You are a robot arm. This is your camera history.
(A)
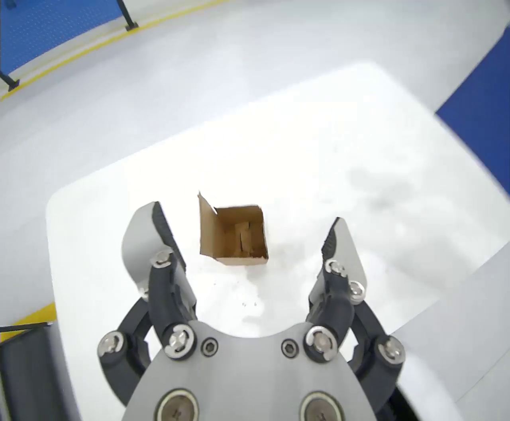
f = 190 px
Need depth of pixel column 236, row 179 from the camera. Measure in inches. About 17.0 inches
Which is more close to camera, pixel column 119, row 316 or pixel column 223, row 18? Pixel column 119, row 316
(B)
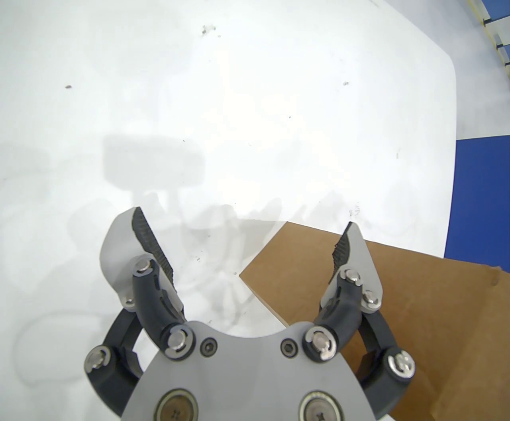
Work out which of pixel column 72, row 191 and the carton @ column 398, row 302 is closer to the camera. The carton @ column 398, row 302
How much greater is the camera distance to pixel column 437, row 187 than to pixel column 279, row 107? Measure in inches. About 8.2 inches
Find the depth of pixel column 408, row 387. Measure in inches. About 2.7 inches
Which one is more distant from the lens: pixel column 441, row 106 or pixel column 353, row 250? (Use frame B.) Pixel column 441, row 106
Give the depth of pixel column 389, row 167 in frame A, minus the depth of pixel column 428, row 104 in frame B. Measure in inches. 3.2 inches
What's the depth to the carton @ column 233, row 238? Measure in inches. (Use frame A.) About 14.4 inches
